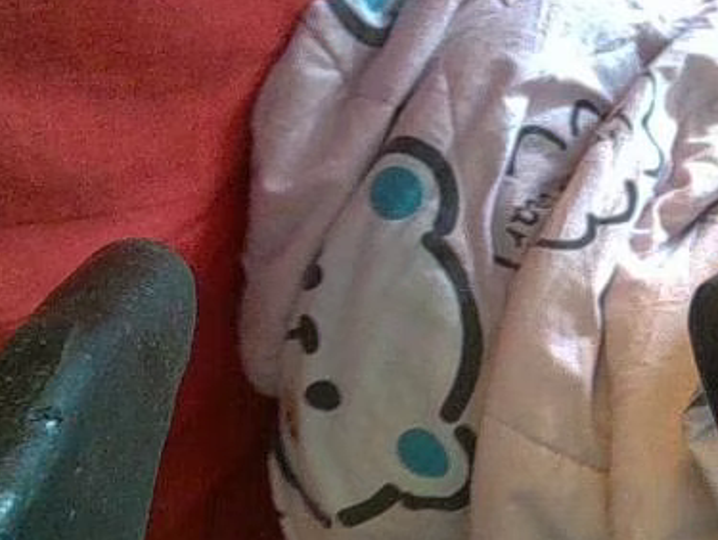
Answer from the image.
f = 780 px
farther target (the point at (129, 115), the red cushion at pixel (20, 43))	the point at (129, 115)
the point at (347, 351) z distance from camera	40.1 cm
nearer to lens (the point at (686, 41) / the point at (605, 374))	the point at (605, 374)
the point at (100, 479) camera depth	7.3 cm
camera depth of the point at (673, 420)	29.1 cm
